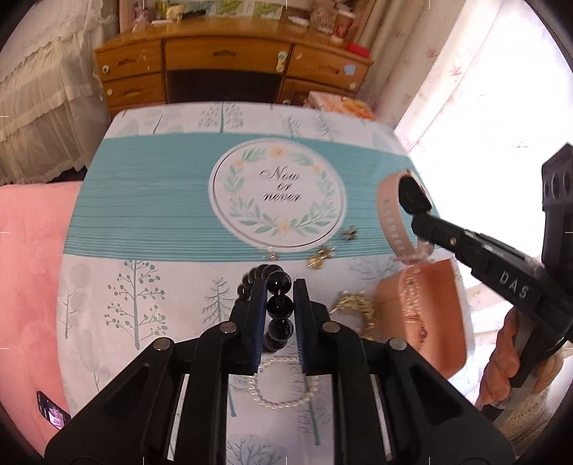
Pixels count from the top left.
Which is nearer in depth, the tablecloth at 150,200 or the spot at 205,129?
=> the tablecloth at 150,200
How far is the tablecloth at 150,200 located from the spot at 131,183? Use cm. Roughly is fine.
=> 5 centimeters
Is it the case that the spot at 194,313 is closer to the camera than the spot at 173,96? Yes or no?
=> yes
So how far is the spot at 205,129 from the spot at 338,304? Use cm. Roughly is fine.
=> 35 centimeters
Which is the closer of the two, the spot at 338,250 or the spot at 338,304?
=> the spot at 338,304
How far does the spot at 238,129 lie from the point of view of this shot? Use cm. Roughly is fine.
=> 36 centimeters
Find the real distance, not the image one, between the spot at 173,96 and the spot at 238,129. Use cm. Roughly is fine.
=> 68 centimeters
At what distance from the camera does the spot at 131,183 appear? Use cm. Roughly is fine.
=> 27 centimeters
